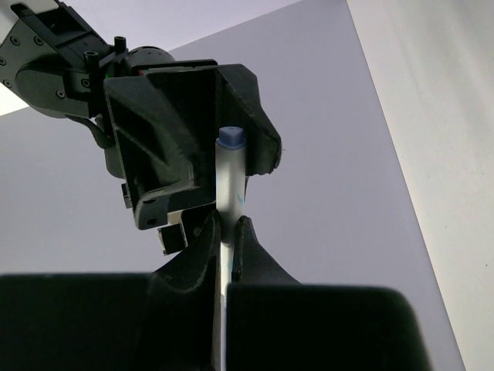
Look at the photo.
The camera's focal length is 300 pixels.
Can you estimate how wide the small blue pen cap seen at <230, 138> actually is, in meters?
0.011 meters
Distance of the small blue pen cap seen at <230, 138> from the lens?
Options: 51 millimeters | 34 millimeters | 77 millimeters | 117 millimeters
117 millimeters
